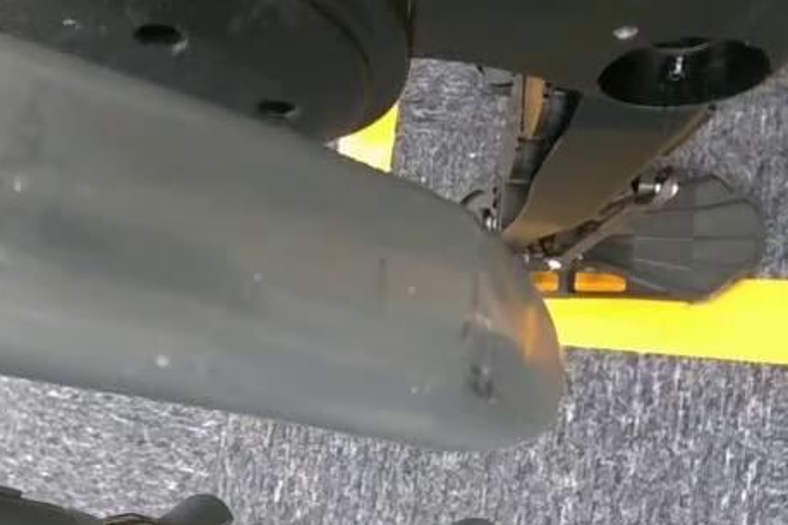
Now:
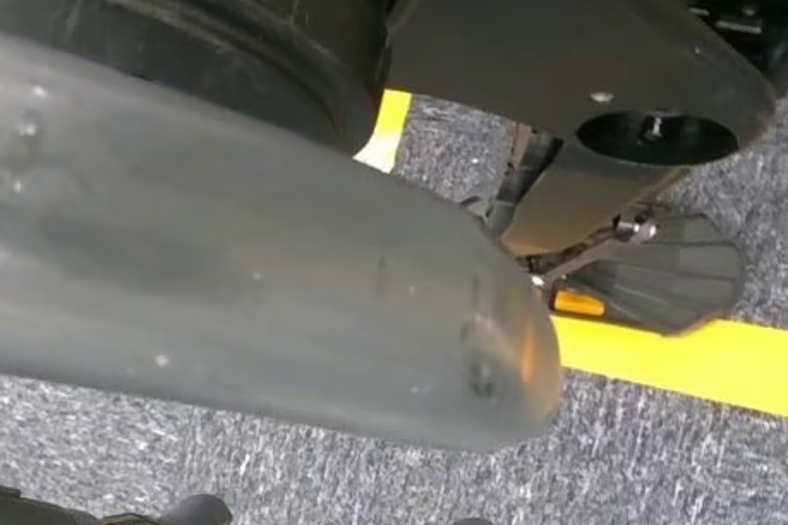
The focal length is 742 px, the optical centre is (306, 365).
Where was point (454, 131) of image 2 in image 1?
[446, 129]
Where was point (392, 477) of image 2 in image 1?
[431, 484]
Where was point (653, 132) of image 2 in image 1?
[675, 72]
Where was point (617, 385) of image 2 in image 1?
[649, 359]
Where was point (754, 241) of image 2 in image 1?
[769, 195]
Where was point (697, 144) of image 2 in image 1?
[723, 79]
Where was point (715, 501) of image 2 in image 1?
[769, 465]
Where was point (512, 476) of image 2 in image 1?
[554, 466]
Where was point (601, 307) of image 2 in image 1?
[622, 283]
